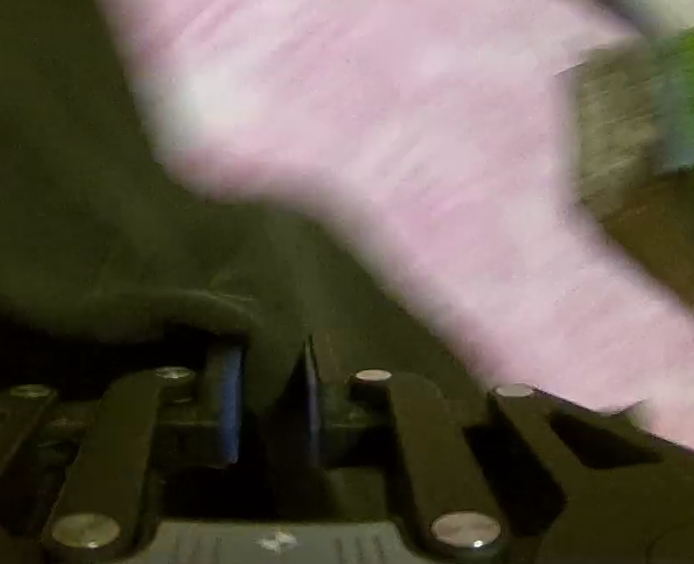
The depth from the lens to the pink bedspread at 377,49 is 36.5 centimeters.
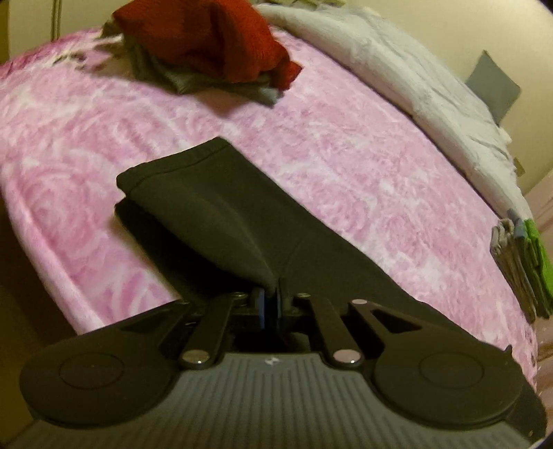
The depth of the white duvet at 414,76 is 72.2 centimeters.
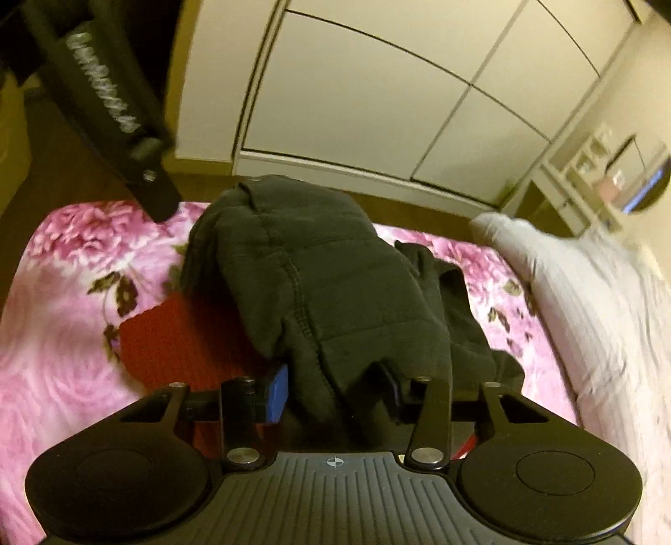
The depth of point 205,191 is 116.5 centimeters.
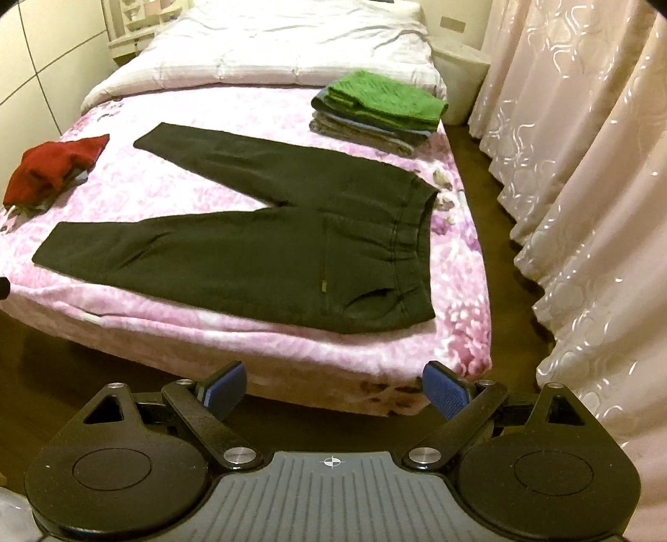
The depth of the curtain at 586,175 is 72.3 centimeters.
